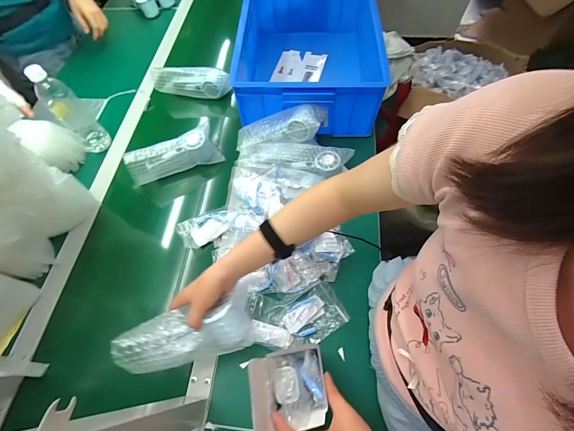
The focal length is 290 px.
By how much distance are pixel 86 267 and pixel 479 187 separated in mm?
800

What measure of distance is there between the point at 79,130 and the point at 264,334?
651mm

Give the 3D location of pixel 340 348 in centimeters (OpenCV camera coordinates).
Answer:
(9.6, 23.9, 52.6)

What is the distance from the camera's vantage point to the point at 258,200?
61.8 cm

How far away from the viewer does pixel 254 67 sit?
38.00 inches

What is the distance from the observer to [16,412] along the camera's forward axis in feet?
1.71

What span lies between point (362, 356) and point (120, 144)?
3.073 feet

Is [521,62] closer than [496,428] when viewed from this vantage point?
No

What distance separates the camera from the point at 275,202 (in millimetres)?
618

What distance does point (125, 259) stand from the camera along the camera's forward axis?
2.590 ft

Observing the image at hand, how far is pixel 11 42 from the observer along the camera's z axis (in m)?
0.83

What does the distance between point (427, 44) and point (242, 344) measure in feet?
5.26

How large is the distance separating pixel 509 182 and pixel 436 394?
0.21 metres

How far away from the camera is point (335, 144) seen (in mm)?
753

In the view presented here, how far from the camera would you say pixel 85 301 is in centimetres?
68.4

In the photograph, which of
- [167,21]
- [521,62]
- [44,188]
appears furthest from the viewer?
[521,62]

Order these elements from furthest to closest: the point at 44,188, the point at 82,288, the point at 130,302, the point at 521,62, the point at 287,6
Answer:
the point at 521,62 > the point at 287,6 > the point at 130,302 > the point at 82,288 > the point at 44,188

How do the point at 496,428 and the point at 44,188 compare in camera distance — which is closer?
the point at 496,428

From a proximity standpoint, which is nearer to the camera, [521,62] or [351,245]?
[351,245]

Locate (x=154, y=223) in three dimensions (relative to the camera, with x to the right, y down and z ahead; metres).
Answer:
(-0.455, 0.027, 1.005)

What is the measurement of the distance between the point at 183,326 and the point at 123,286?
0.44 meters

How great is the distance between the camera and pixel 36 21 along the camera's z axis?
84.5 cm

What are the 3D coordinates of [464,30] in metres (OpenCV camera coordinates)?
(1.176, -1.218, 1.935)
